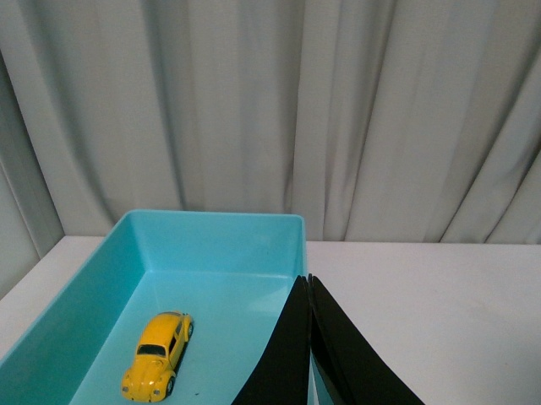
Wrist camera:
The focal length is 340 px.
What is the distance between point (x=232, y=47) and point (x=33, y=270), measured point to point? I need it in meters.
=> 0.429 m.
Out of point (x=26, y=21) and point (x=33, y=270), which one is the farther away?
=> Point (x=33, y=270).
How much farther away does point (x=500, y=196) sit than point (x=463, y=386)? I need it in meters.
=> 0.157 m.
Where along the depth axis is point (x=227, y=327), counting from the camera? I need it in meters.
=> 0.406 m.
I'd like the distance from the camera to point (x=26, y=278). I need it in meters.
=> 0.482 m.
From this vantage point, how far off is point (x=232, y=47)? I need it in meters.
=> 0.399 m.
